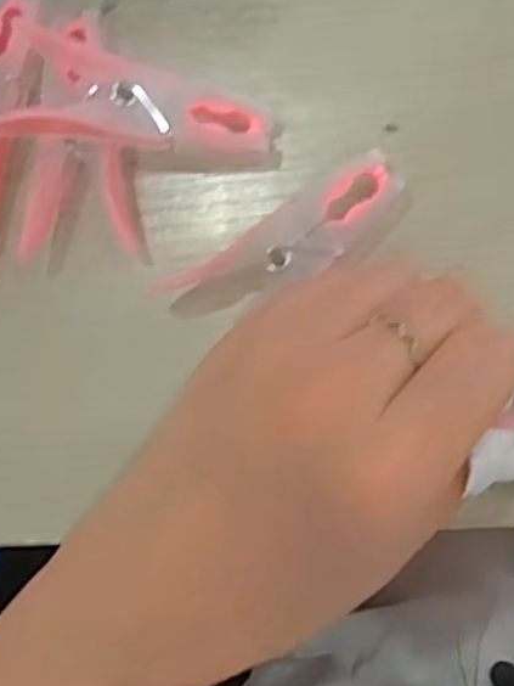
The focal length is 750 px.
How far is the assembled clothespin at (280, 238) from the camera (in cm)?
22.4
